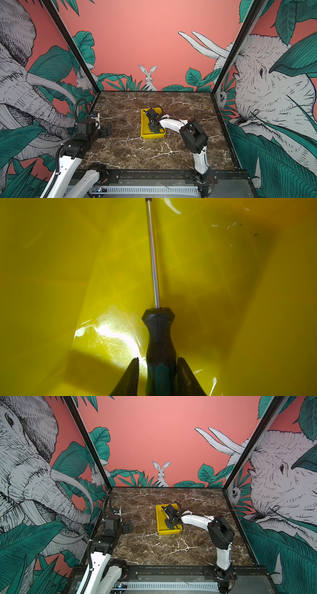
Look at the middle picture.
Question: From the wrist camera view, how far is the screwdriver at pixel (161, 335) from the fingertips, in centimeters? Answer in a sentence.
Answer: Right now, the screwdriver at pixel (161, 335) is 2.5cm from the gripper tips.

